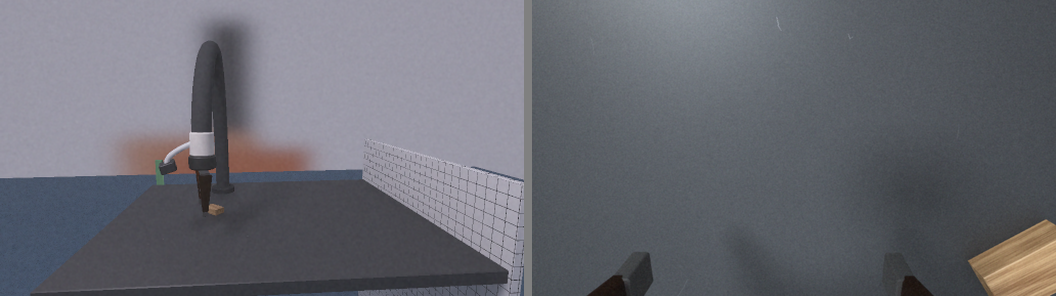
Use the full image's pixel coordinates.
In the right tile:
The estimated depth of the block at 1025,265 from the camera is 18.1 centimetres.
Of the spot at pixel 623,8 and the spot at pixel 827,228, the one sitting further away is the spot at pixel 827,228.
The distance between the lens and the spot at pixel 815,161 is 18.2 centimetres.
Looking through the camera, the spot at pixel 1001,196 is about 18.9 centimetres away.
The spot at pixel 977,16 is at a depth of 16.1 centimetres.
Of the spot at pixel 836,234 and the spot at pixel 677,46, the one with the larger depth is the spot at pixel 836,234.
